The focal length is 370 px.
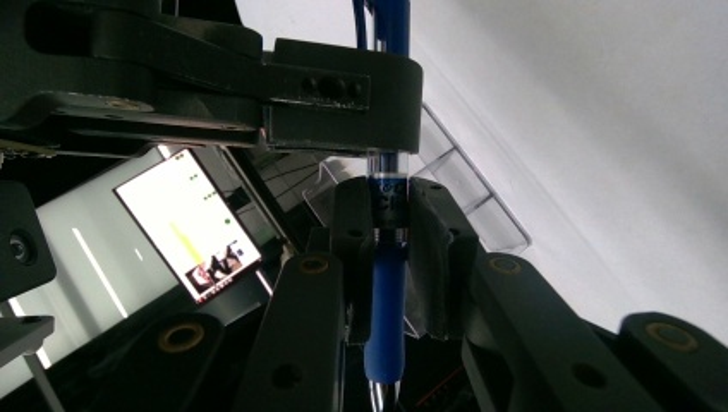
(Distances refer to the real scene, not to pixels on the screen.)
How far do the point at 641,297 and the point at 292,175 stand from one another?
85.27 inches

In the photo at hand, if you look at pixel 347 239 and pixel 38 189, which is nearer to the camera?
pixel 347 239

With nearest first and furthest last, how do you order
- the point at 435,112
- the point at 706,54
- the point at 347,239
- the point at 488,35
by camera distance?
the point at 347,239 → the point at 706,54 → the point at 488,35 → the point at 435,112

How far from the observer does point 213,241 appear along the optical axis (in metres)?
1.75

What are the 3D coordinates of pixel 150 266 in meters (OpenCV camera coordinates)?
(-1.302, 0.369, 2.257)

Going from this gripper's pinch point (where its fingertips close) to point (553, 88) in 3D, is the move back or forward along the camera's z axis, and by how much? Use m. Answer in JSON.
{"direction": "forward", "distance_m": 0.055}

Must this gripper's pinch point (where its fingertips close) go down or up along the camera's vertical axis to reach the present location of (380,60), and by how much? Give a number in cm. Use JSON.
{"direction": "up", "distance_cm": 3.3}

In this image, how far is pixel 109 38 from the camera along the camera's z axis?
0.201ft

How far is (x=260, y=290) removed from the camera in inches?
71.93

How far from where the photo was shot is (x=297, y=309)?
0.06 m

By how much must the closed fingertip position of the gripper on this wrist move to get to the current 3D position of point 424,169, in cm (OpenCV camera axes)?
(3.2, -2.7, 14.4)

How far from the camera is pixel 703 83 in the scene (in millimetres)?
118

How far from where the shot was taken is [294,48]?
83 mm

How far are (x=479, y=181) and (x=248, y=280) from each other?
172.6 centimetres

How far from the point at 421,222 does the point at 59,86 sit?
7.6 centimetres

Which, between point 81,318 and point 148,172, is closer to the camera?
point 148,172

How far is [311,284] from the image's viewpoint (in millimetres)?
68

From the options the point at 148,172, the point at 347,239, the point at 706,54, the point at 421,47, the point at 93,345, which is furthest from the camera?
the point at 93,345

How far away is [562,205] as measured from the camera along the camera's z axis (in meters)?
0.20

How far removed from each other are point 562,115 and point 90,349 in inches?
103.83

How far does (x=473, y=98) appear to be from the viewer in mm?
219

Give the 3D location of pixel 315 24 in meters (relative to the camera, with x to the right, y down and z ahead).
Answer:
(-0.046, -0.171, 0.350)

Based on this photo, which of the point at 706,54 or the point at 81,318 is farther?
the point at 81,318

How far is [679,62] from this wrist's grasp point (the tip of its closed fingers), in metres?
0.10

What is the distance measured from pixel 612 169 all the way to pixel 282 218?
48.47 inches

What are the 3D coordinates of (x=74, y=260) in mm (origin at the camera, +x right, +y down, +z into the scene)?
(-1715, 319, 2189)

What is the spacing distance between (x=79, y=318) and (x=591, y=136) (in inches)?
106.86
